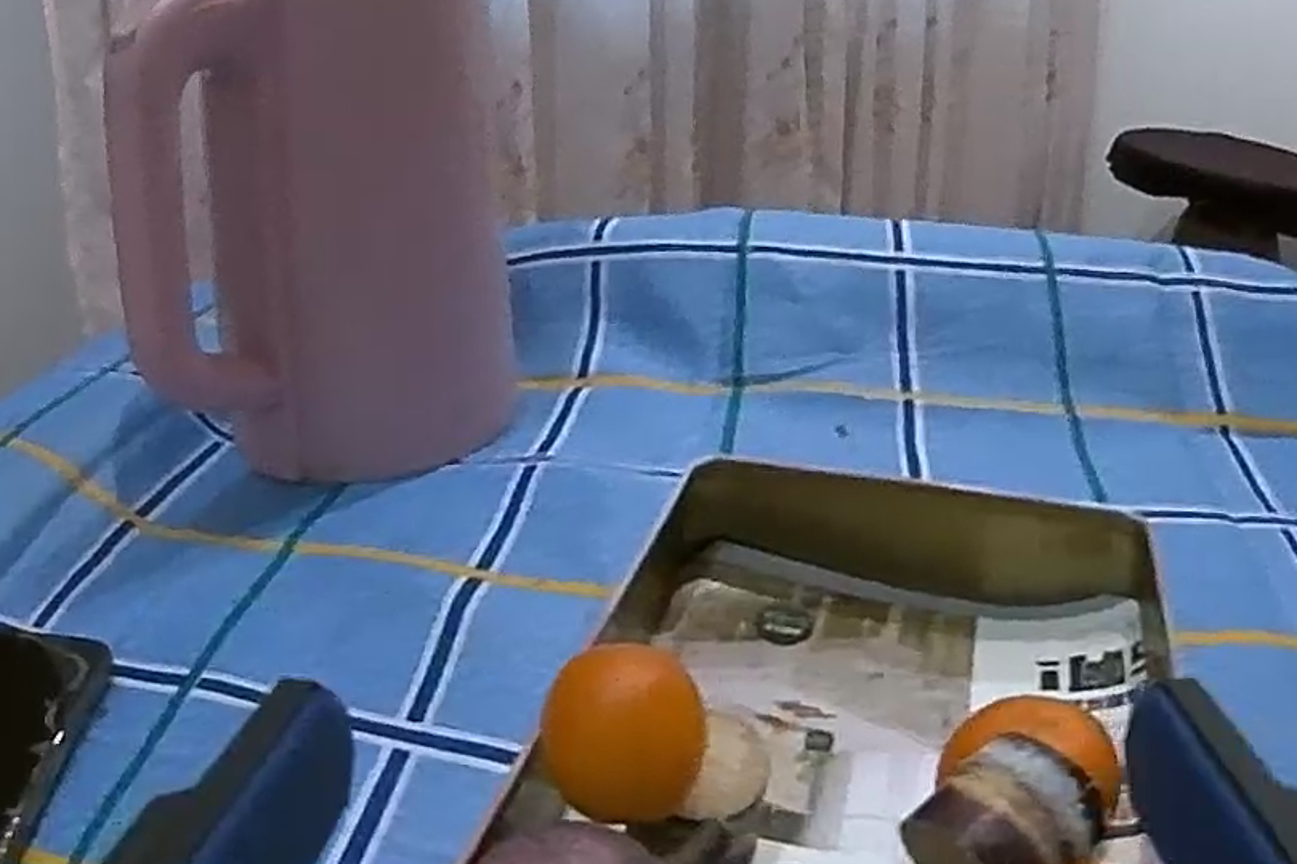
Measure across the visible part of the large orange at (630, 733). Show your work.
Physical size ≈ 3.5 cm
Opposite edges: (539, 733), (704, 733)
Size in the image = 704 - 539 = 165 px
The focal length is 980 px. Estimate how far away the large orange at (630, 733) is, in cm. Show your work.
Distance from the camera = focal length · physical size / size in the image = 980 · 3.5 / 165 = 20.8 cm
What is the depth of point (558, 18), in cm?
120.0
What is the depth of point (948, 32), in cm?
188.9
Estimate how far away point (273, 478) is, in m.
0.384
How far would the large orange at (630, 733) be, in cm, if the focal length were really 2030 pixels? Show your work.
Distance from the camera = focal length · physical size / size in the image = 2030 · 3.5 / 165 = 43.1 cm
